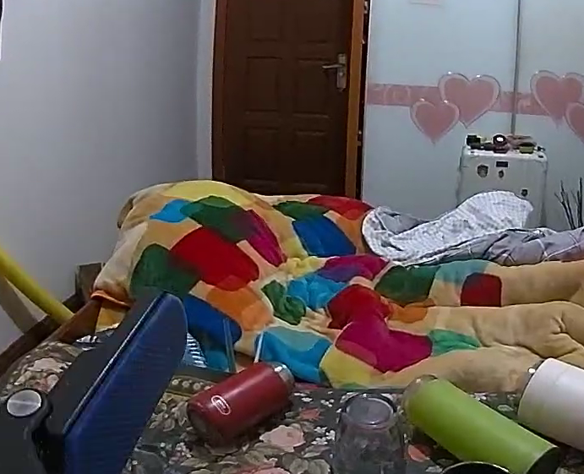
Query: Give me the range from the camera to pixel column 197, row 135.
Result: 3135 millimetres
Query: Measure how far the green flask located at column 483, row 434 and pixel column 141, row 454 are from each other.
Result: 373 millimetres
Query: Could you estimate how much farther the colourful quilt located at column 368, row 286 is from the camera than the red flask located at column 242, row 400?
Result: 500 millimetres
